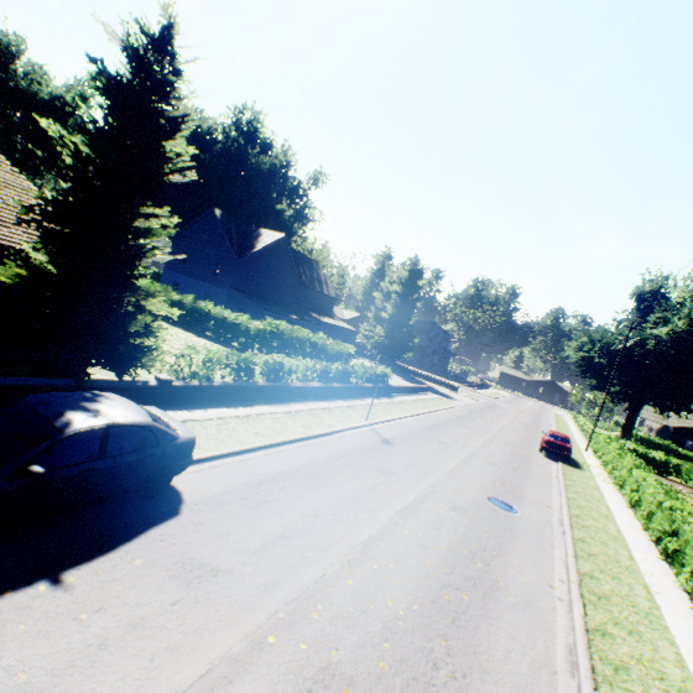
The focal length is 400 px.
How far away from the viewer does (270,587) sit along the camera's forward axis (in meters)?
6.50

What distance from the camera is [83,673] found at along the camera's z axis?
4412 millimetres

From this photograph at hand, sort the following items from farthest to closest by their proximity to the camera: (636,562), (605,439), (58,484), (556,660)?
1. (605,439)
2. (636,562)
3. (556,660)
4. (58,484)

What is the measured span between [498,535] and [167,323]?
88.8 ft

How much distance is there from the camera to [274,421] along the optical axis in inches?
581

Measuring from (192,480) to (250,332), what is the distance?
21027 mm

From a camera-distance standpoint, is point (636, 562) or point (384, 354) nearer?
point (636, 562)

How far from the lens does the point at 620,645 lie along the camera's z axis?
7599 mm

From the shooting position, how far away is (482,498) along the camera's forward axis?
13870 mm

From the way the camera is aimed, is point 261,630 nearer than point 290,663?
No

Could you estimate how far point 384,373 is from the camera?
2974cm

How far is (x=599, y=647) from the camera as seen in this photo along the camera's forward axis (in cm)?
733

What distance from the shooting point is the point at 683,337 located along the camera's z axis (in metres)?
42.7

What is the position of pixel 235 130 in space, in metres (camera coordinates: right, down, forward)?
(-15.13, -29.67, 55.06)

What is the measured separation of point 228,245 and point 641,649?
41.2 meters

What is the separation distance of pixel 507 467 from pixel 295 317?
28.2 metres

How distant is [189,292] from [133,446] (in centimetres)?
3866

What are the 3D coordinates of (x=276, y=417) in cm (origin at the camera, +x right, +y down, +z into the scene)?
(-265, 272, 1530)

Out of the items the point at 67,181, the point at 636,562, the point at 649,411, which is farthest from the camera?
the point at 649,411

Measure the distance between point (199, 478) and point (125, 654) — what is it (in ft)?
15.2

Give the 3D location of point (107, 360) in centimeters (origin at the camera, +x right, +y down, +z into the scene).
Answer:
(-678, 41, 1159)

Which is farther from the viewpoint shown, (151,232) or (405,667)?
(151,232)

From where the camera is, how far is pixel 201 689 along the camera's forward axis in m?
4.59
